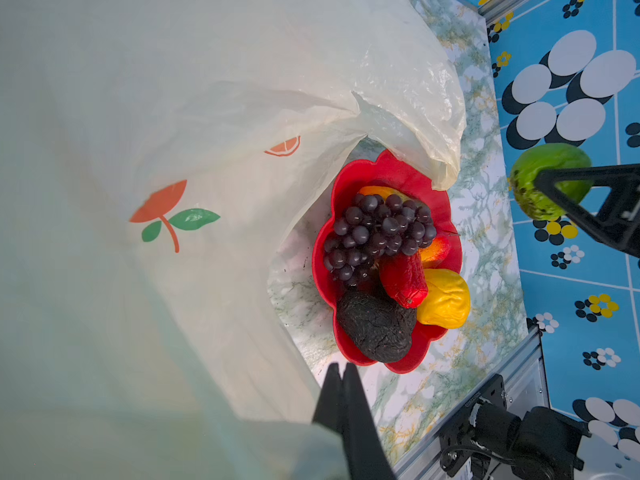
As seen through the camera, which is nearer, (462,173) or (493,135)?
(462,173)

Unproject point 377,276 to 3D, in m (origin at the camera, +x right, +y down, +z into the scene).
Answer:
(0.073, 0.041, 0.333)

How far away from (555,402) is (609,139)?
576 mm

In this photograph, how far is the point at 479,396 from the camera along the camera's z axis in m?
0.475

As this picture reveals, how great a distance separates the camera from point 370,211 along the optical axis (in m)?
0.284

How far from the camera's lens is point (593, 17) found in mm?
455

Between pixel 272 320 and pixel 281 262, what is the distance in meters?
0.057

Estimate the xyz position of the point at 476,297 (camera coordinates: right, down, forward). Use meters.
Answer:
(0.301, 0.101, 0.499)

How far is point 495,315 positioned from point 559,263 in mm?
216

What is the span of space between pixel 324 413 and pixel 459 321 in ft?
1.020

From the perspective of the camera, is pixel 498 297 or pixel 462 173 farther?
pixel 498 297

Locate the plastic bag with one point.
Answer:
(189, 124)

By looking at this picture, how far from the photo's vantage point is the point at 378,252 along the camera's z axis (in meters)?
0.295

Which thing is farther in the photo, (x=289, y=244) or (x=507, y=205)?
(x=507, y=205)

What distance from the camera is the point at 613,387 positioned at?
0.538m

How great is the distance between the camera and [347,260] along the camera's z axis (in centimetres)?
28.9

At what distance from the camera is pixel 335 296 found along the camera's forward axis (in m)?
0.294

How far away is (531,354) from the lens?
60.4 cm
